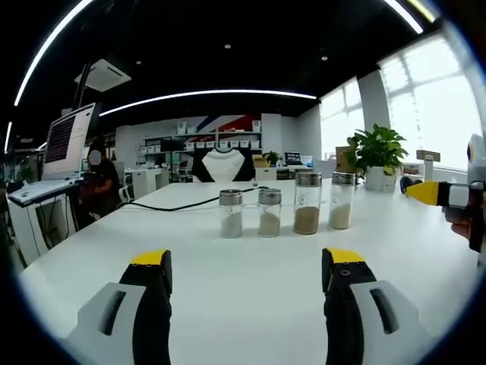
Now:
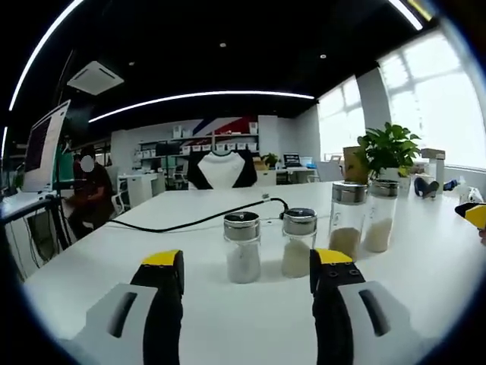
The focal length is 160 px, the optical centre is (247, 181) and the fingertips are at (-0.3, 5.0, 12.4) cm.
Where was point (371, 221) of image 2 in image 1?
[335, 205]
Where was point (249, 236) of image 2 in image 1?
[235, 202]
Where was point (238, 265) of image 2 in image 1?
[227, 225]
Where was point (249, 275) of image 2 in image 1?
[235, 232]
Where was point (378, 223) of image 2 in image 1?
[340, 206]
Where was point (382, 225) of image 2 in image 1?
[343, 208]
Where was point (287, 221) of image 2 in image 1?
[260, 195]
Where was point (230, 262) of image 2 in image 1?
[222, 225]
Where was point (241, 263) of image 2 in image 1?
[229, 223]
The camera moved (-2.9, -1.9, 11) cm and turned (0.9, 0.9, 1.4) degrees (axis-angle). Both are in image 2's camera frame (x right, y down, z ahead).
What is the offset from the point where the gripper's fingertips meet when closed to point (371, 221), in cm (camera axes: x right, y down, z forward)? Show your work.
Same point in image 1: (335, 205)
Lens distortion: too large to triangulate
Estimated depth: about 20.8 cm
Right of the camera: about 21.3 cm
Down from the camera: about 6.9 cm
Offset = (right, down, depth) - fingertips = (21.3, 6.9, 20.8) - (-0.3, 5.0, 12.4) = (21.6, 1.9, 8.4) cm
If I closed now, would that point be between the fingertips? no
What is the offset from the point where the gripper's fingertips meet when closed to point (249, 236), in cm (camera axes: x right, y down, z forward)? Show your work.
Same point in image 1: (235, 202)
Lens distortion: small
With the camera's turn undone = (235, 202) rotated by (-0.9, -0.9, -1.4) degrees = (233, 205)
Shift in y = 205 - 236 = -31 px
Pixels from centre = 205 - 181 = 24 px
Depth = (focal length * move down - pixels from centre * move ahead) / shift = (160 * (-1.9) - 24 * 11) / (-31) = (-304 - 264) / (-31) = -568 / (-31) = 18.3 cm
Right of the camera: about 0.2 cm
Down from the camera: about 6.5 cm
Offset = (right, down, depth) - fingertips = (0.2, 6.5, 18.3) - (-0.3, 5.0, 12.4) = (0.5, 1.5, 5.9) cm
If I closed now, would that point be between the fingertips? no
